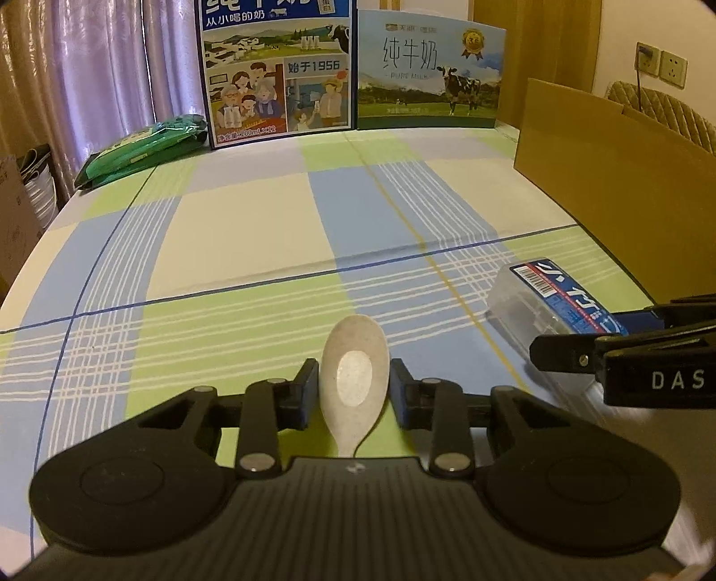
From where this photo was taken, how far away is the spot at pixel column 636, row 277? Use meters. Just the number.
0.22
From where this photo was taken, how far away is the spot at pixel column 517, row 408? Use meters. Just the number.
0.08
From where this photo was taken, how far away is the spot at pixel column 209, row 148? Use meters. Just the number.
0.44
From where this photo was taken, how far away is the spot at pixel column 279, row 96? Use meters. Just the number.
0.42
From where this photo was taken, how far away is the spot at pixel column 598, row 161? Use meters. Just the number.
0.24
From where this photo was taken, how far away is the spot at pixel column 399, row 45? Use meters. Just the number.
0.41
